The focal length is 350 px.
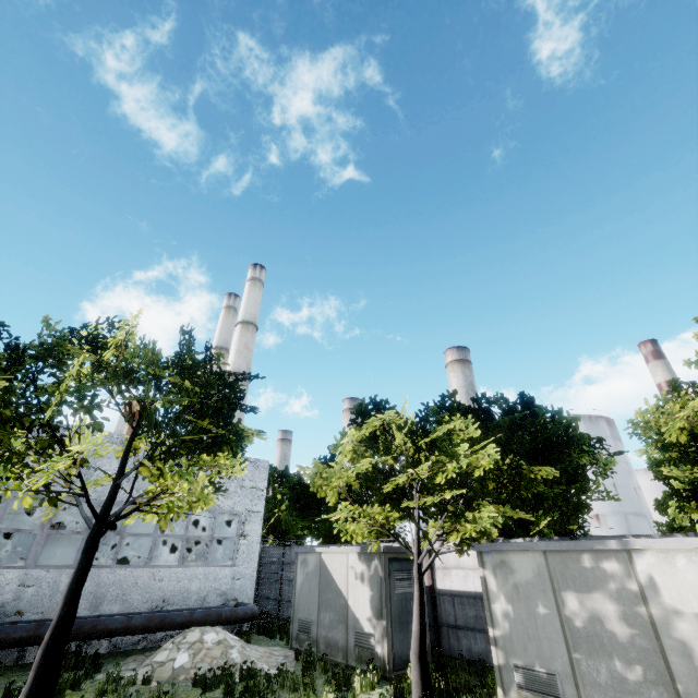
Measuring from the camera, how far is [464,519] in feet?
32.1

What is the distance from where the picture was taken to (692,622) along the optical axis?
6309 millimetres

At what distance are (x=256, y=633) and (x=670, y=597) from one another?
16.8m

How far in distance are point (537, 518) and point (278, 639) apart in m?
12.3

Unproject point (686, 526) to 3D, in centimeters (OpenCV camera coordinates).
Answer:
(1408, 740, 1456)

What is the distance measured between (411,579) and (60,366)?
41.7ft

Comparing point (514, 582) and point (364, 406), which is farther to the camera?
point (364, 406)

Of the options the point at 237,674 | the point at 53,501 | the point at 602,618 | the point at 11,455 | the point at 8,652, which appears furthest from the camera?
the point at 8,652

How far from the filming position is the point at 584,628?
24.2 ft

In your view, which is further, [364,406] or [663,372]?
[663,372]

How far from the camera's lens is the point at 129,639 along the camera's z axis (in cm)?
1373

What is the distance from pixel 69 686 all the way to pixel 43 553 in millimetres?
15238

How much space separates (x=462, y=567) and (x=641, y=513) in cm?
9289

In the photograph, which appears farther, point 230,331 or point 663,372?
point 663,372

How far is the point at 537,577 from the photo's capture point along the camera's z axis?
833 cm

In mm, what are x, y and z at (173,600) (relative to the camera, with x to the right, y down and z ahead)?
(-7578, 10883, 15109)

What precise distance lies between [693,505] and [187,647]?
2024 cm

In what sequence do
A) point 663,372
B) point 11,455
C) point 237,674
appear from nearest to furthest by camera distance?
point 11,455
point 237,674
point 663,372

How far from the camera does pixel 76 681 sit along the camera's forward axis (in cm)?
938

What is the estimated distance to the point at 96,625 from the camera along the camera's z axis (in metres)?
11.8

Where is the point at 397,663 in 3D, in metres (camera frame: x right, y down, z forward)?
(1.49, 9.66, 10.72)

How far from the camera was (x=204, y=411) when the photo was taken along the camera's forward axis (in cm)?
1085

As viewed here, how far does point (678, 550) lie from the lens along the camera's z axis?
265 inches
